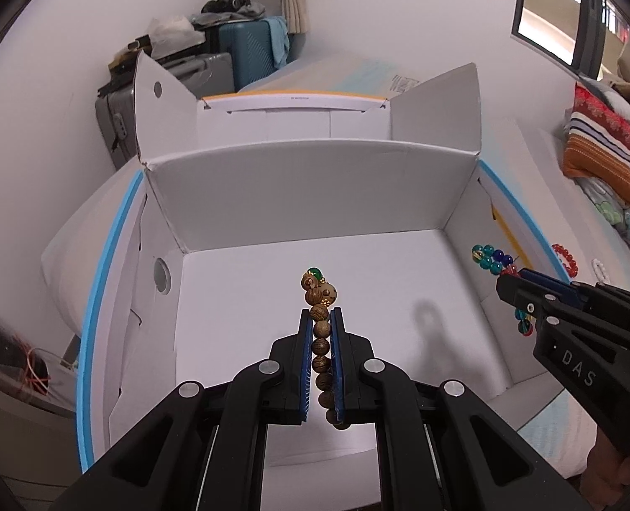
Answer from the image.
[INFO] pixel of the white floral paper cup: Not found.
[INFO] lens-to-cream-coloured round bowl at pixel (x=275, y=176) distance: Not in view.
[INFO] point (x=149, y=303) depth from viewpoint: 17.2 centimetres.
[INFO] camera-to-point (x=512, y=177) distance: 46.8 centimetres.
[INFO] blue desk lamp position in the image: Not in frame.
